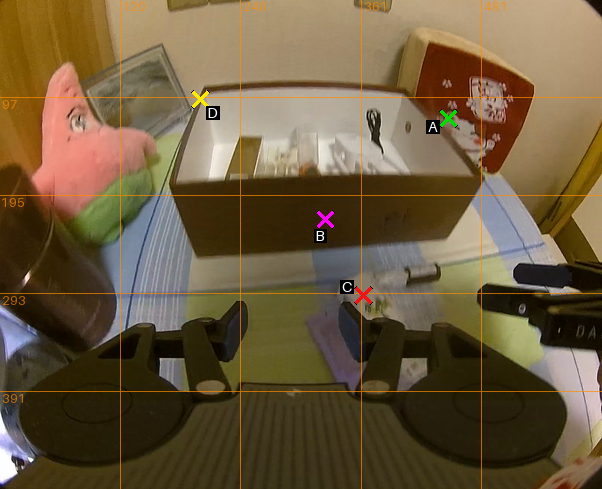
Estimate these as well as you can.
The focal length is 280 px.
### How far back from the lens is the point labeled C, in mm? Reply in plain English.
The depth is 275 millimeters.

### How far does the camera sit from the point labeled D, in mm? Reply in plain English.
Looks like 360 millimeters.

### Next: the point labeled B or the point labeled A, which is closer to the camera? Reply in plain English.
I'd say the point labeled B.

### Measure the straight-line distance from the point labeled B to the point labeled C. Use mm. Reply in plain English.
approx 88 millimeters

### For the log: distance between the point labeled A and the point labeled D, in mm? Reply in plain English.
approx 417 millimeters

